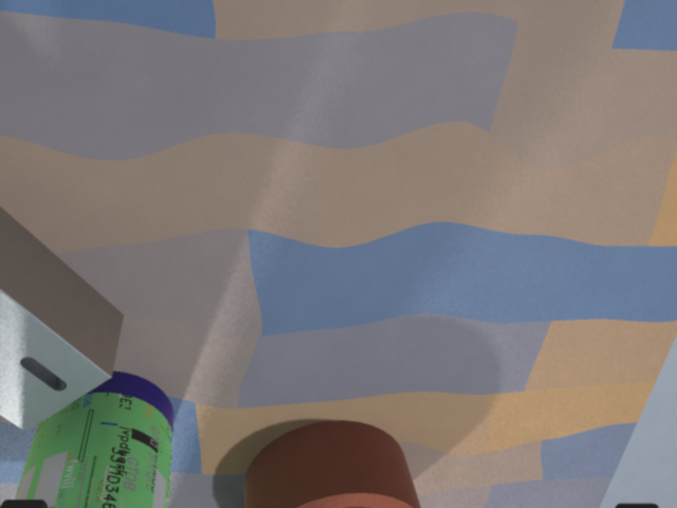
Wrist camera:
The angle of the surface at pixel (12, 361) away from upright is 90°.
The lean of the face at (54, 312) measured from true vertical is 0°.
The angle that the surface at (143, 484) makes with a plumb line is 0°.
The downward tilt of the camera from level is 57°.
